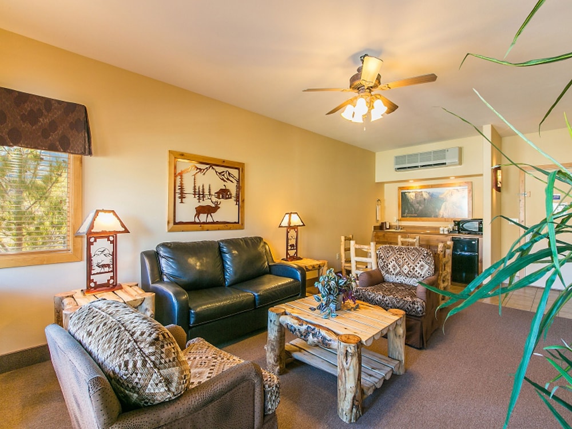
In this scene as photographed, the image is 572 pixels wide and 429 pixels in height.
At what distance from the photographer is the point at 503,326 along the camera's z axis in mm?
3377

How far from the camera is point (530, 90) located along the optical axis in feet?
11.1

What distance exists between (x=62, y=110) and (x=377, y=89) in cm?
289

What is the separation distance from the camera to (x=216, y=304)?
2.81 meters

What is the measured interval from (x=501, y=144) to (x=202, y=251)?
5551mm

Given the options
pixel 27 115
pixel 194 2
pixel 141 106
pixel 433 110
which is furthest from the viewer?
pixel 433 110

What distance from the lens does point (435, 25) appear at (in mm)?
2314

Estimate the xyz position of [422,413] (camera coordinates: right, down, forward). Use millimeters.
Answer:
(913, 1331, 1977)

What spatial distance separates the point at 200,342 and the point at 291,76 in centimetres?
268

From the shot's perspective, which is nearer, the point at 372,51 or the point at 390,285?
the point at 372,51

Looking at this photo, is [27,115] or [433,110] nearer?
[27,115]

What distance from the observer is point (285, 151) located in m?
4.74

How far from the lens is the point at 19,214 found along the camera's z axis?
253 cm

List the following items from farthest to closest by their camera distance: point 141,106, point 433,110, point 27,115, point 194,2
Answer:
point 433,110 > point 141,106 > point 27,115 > point 194,2

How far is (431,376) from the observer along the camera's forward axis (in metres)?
2.40

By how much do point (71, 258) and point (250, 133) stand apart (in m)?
2.64

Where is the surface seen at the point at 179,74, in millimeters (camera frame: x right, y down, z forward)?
(-1146, -1503, 3172)

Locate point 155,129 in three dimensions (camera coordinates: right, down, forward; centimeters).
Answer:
(-146, -96, 332)

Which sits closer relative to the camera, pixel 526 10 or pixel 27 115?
pixel 526 10

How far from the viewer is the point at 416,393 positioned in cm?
218

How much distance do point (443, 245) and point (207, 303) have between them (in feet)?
10.3

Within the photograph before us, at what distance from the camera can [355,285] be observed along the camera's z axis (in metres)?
2.64

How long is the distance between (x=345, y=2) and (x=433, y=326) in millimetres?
3050
